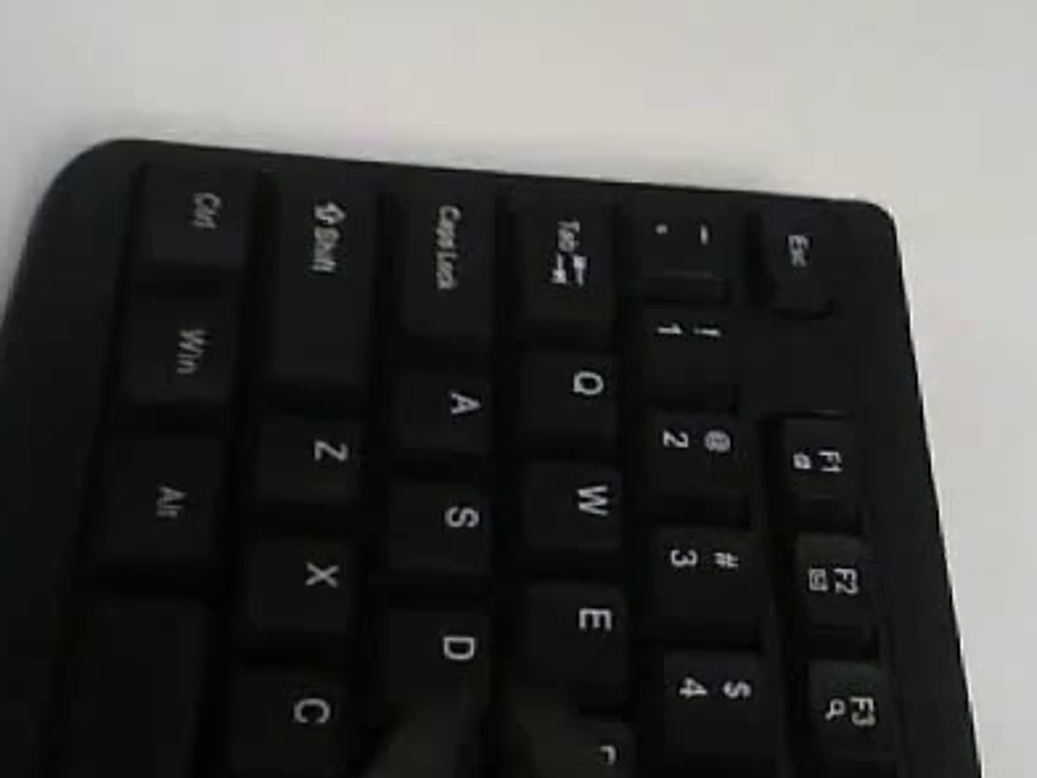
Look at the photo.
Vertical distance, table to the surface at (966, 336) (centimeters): 0
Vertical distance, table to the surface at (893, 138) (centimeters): 0
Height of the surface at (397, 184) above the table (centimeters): 2
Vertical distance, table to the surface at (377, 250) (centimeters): 2
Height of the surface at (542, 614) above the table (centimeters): 2
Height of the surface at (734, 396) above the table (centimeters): 2
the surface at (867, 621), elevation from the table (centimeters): 2
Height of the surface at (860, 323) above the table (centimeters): 2
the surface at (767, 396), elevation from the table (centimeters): 2
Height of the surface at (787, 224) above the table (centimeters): 2
